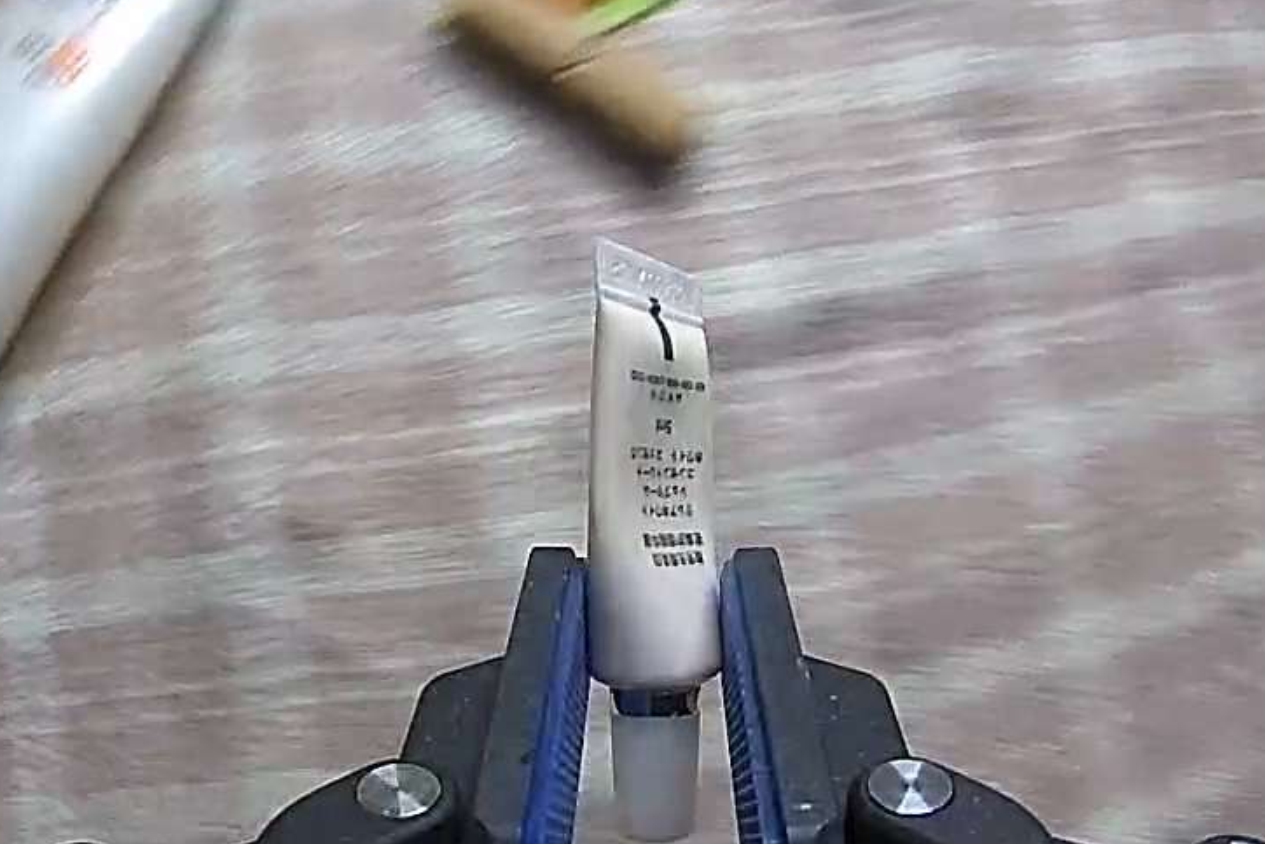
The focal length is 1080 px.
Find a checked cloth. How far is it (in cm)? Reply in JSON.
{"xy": [1026, 235], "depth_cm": 21.8}
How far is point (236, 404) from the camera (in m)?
0.189
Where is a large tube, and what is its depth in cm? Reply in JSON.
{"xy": [30, 147], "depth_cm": 17.4}
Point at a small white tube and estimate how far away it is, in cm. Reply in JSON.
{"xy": [654, 470], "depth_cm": 12.6}
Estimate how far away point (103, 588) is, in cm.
17.4
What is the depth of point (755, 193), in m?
0.214
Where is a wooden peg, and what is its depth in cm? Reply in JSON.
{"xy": [572, 60], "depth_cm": 20.9}
